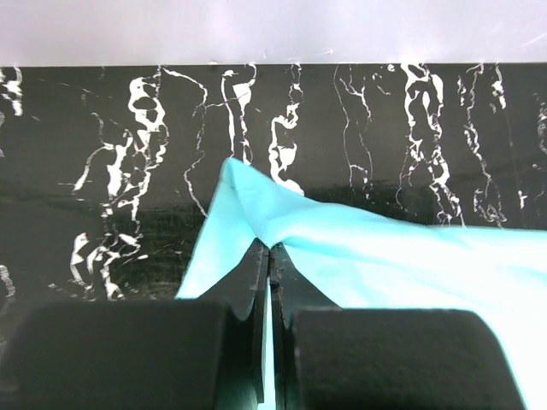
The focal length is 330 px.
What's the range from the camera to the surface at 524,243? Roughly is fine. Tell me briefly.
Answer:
Depth: 26 centimeters.
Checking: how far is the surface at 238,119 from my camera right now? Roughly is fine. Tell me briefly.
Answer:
Somewhere near 27 centimeters.
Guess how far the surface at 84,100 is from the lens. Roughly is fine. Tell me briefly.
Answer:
Somewhere near 25 centimeters.
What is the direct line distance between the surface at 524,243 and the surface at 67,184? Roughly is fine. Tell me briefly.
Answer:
Somewhere around 35 centimeters.
